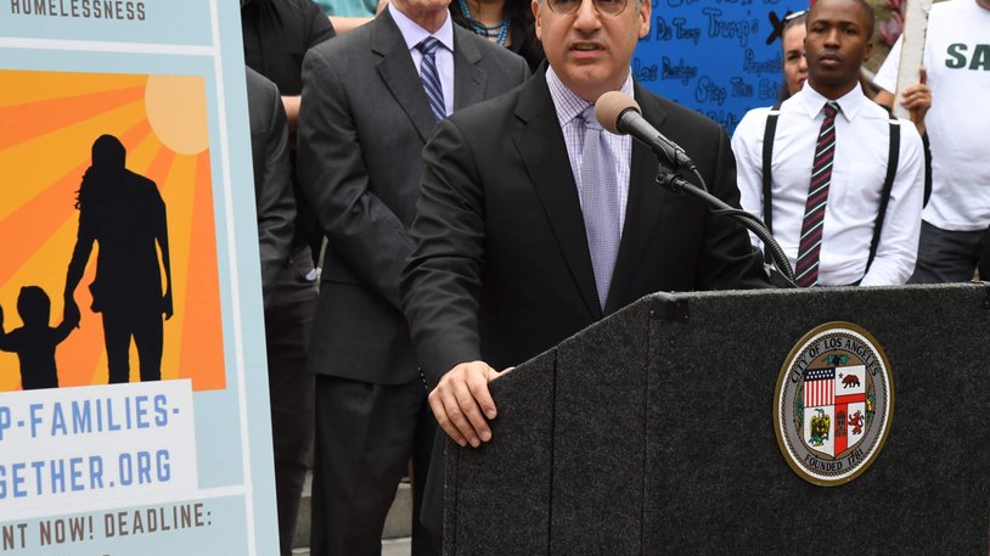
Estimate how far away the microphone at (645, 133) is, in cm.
322.3
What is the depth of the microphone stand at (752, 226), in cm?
318.8
